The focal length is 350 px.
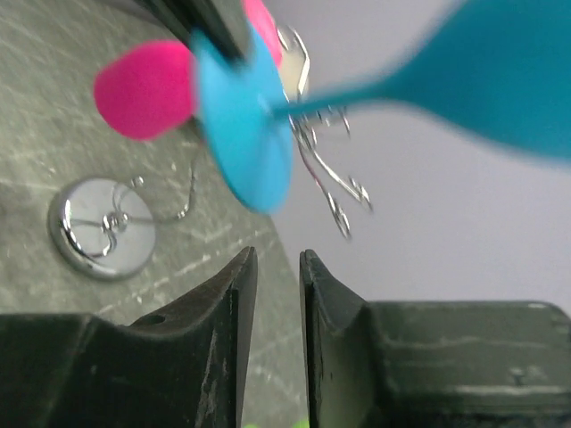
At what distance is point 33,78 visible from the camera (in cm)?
46.5

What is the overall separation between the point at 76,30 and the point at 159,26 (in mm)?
241

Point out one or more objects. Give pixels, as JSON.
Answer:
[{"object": "silver wire rack", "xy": [101, 226]}]

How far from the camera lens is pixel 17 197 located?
39.8 centimetres

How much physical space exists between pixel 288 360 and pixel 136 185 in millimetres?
473

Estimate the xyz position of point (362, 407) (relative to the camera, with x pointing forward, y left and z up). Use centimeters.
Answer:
(4.6, -0.9, -2.6)

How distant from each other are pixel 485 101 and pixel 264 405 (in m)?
0.664

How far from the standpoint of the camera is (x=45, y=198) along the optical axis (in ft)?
1.393

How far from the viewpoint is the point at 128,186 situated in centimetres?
53.9

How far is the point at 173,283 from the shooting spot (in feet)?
1.809

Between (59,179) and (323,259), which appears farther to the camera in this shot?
(323,259)

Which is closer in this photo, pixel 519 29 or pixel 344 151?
pixel 519 29

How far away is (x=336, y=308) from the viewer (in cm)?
8.1

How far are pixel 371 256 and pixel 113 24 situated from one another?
69.6 cm

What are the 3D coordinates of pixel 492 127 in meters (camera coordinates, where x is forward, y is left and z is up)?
(0.102, -0.059, 0.025)

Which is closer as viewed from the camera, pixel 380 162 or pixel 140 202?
pixel 140 202

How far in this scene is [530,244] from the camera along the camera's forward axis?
0.661 metres

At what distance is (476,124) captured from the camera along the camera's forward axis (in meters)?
0.105
